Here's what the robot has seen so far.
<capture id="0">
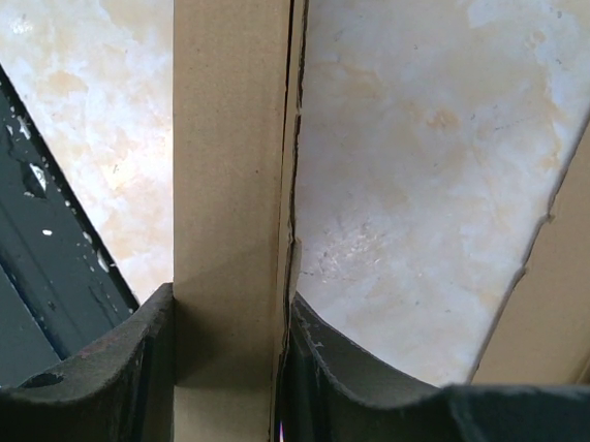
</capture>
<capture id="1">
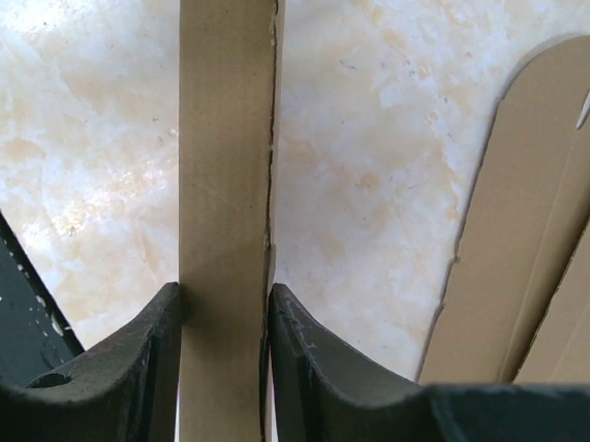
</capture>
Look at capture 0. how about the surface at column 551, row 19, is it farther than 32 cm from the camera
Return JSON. {"answer": false}
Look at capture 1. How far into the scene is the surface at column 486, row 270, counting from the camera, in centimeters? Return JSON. {"answer_cm": 31.2}
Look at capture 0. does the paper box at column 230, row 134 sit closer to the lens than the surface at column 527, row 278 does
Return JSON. {"answer": true}
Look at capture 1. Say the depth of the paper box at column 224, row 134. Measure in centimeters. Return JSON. {"answer_cm": 13.8}
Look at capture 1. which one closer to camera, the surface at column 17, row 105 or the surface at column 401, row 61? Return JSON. {"answer": "surface at column 17, row 105"}
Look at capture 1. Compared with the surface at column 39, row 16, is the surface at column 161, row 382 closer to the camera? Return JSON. {"answer": true}
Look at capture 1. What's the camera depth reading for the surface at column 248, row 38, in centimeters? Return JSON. {"answer_cm": 13.5}
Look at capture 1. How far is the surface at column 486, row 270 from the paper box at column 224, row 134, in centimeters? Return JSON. {"answer_cm": 23.5}
